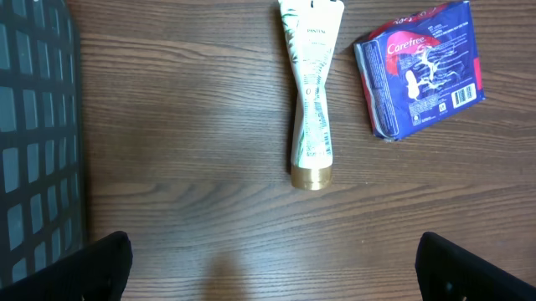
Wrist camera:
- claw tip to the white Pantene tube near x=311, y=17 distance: 0.260 m
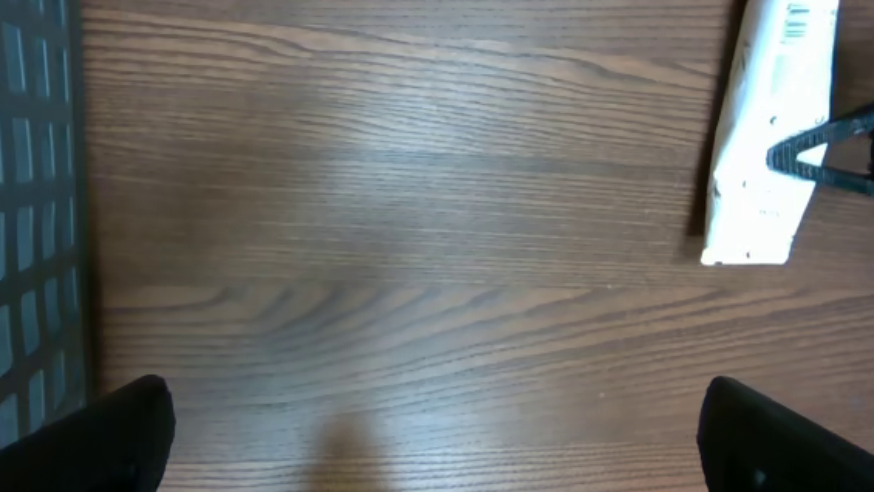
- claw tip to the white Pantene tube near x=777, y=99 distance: 0.345 m
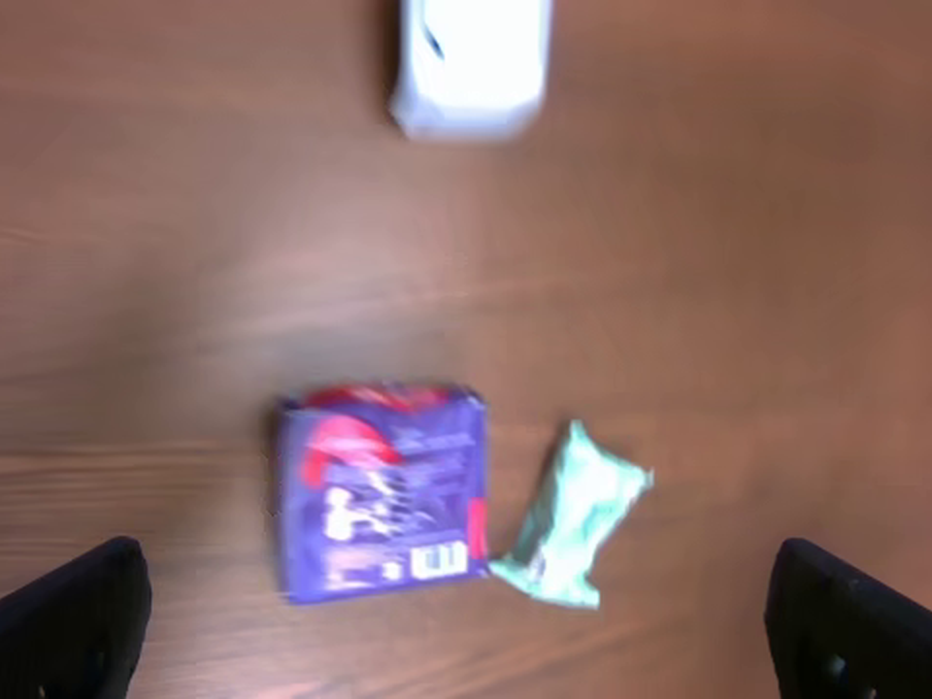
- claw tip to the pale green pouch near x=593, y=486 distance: 0.388 m
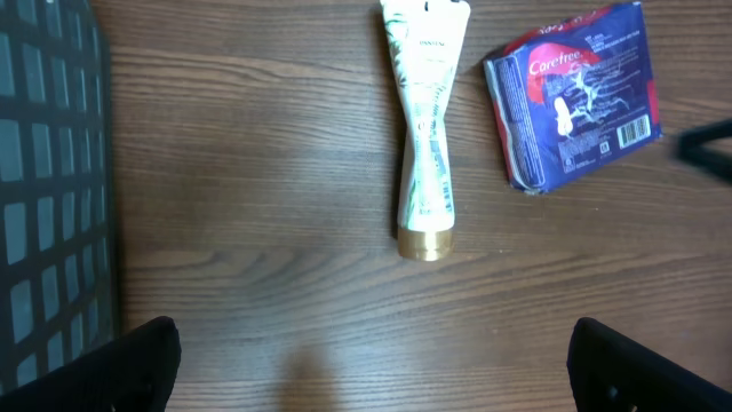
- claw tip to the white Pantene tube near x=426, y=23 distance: 0.260 m
